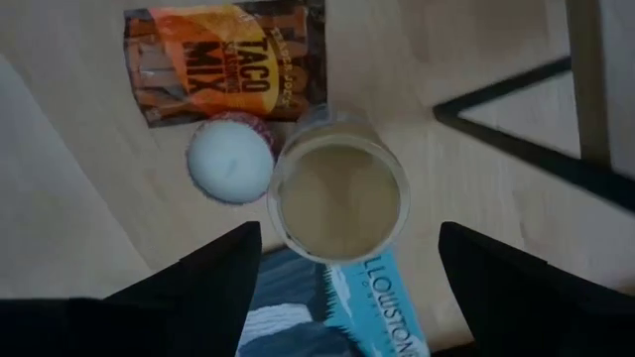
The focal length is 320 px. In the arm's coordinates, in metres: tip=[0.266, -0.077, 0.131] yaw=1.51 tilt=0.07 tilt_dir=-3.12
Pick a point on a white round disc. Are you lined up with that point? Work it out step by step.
White round disc: at (231, 158)
Where the gripper would land: (346, 206)
Offset right in the picture ≈ -0.068 m
Offset up in the picture ≈ 0.002 m
Picture right, in the arm's axes = (cos(yaw), sin(yaw)) = (cos(1.51), sin(1.51)) = (0.061, 0.998)
Picture up, in the arm's axes = (-sin(yaw), cos(yaw)) = (-0.998, 0.061)
Move = offset right × picture right + offset up × picture up = -0.068 × (0.061, 0.998) + 0.002 × (-0.998, 0.061) = (-0.006, -0.068) m
Goal = tip + move = (0.266, -0.077) + (-0.006, -0.068) = (0.260, -0.145) m
Length of the move = √((-0.006)² + (-0.068)²) = 0.068 m
Lined up (within 0.02 m)? 0.068 ≥ 0.02, so no
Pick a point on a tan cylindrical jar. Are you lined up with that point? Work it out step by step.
Tan cylindrical jar: at (340, 198)
Where the gripper would land: (346, 206)
Offset right in the picture ≈ -0.002 m
Offset up in the picture ≈ 0.004 m
Picture right, in the arm's axes = (cos(yaw), sin(yaw)) = (cos(1.51), sin(1.51)) = (0.061, 0.998)
Picture up, in the arm's axes = (-sin(yaw), cos(yaw)) = (-0.998, 0.061)
Move = offset right × picture right + offset up × picture up = -0.002 × (0.061, 0.998) + 0.004 × (-0.998, 0.061) = (-0.004, -0.002) m
Goal = tip + move = (0.266, -0.077) + (-0.004, -0.002) = (0.262, -0.079) m
Length of the move = √((-0.004)² + (-0.002)²) = 0.004 m
Lined up (within 0.02 m)? 0.004 < 0.02, so yes
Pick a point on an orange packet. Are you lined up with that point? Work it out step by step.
Orange packet: at (223, 60)
Where the gripper would land: (346, 206)
Offset right in the picture ≈ -0.074 m
Offset up in the picture ≈ 0.063 m
Picture right, in the arm's axes = (cos(yaw), sin(yaw)) = (cos(1.51), sin(1.51)) = (0.061, 0.998)
Picture up, in the arm's axes = (-sin(yaw), cos(yaw)) = (-0.998, 0.061)
Move = offset right × picture right + offset up × picture up = -0.074 × (0.061, 0.998) + 0.063 × (-0.998, 0.061) = (-0.067, -0.070) m
Goal = tip + move = (0.266, -0.077) + (-0.067, -0.070) = (0.199, -0.147) m
Length of the move = √((-0.067)² + (-0.070)²) = 0.097 m
Lined up (within 0.02 m)? 0.097 ≥ 0.02, so no
